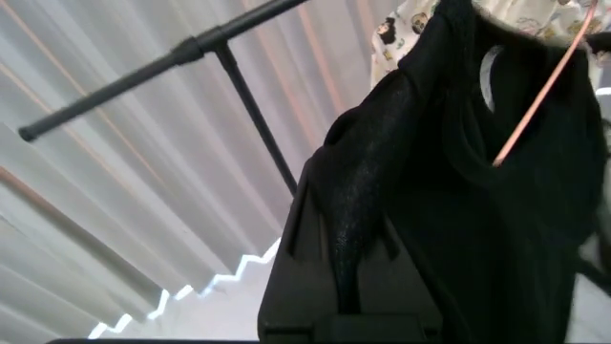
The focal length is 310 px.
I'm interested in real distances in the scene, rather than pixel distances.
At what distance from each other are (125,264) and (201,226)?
0.418 m

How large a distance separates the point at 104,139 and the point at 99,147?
0.133 feet

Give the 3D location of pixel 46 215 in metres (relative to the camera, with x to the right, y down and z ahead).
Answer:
(-0.996, 0.161, 1.189)

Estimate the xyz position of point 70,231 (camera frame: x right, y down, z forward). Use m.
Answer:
(-0.952, 0.236, 1.255)

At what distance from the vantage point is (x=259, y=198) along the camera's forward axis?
1385 millimetres

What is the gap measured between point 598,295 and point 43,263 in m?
2.039

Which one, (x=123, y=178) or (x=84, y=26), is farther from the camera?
(x=123, y=178)

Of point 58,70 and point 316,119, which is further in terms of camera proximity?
point 316,119

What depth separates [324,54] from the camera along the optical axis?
1109 millimetres

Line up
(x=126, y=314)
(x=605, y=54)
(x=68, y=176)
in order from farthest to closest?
(x=126, y=314)
(x=68, y=176)
(x=605, y=54)

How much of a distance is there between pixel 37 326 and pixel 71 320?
134 millimetres

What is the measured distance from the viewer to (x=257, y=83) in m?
1.107

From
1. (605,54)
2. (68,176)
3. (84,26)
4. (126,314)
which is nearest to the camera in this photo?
(605,54)

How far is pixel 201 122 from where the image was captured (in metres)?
1.139

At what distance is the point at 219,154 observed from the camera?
48.25 inches

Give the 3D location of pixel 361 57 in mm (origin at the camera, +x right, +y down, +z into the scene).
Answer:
(220, -433, 1146)

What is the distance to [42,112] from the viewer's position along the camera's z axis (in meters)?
0.987

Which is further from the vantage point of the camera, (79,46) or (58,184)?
(58,184)

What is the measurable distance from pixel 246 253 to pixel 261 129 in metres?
1.098

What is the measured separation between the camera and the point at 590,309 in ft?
3.079

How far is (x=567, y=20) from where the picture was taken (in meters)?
0.484

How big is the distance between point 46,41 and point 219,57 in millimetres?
765

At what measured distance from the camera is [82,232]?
127.7 cm
